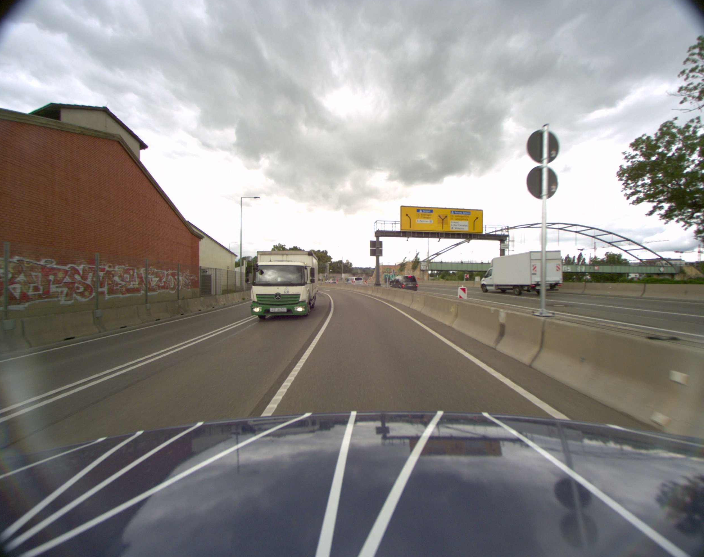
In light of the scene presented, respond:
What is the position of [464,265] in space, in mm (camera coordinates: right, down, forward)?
(29906, -3331, 67435)

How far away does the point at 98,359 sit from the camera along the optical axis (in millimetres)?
6299

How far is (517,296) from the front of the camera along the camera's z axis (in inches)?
702

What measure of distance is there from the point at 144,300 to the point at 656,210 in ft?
108

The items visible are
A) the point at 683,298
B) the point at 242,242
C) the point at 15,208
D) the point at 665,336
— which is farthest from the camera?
the point at 242,242

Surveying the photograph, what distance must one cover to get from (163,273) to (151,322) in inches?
228

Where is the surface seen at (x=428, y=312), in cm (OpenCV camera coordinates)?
(308, 135, 1019)

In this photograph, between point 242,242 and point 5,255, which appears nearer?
point 5,255

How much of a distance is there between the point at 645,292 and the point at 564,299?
3665 mm

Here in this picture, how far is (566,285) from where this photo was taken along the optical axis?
15676mm

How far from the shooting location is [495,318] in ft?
17.7

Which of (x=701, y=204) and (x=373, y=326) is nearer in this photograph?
(x=373, y=326)

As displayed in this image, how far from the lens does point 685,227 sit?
65.9ft

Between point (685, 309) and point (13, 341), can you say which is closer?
point (13, 341)

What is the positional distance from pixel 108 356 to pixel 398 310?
34.2 feet

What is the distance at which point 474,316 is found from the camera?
643 centimetres

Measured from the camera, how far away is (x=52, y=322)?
7919 mm

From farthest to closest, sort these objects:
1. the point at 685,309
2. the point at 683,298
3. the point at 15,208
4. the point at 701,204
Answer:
1. the point at 701,204
2. the point at 683,298
3. the point at 685,309
4. the point at 15,208

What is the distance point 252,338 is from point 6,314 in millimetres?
7629

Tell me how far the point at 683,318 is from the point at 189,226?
26.4 meters

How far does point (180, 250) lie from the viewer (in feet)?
60.9

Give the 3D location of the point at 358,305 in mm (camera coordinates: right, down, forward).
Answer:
(440, 1713, 16156)

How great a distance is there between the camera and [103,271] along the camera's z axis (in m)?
11.8
